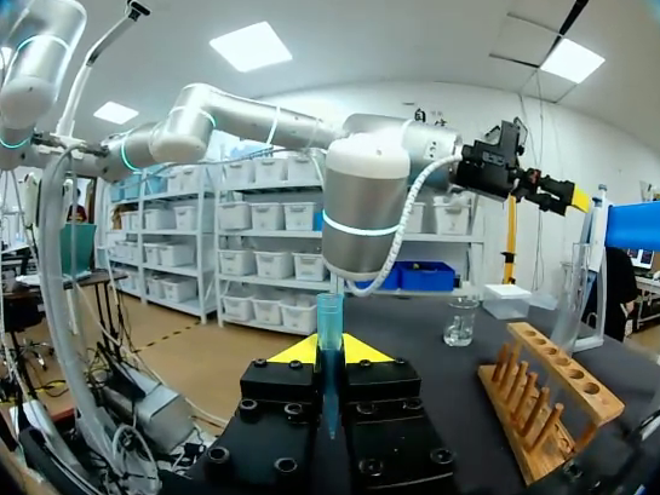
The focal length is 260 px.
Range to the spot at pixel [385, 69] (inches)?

It's 83.4in away.

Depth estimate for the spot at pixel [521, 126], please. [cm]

The camera is 133.3cm from the spot at pixel [521, 126].

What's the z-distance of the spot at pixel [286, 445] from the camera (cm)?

Roughly 5.6cm.

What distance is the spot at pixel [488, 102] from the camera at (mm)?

I'd say 2034mm.

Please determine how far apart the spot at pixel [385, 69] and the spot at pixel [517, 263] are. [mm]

It comes to 2366mm.

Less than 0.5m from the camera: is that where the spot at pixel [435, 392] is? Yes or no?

yes

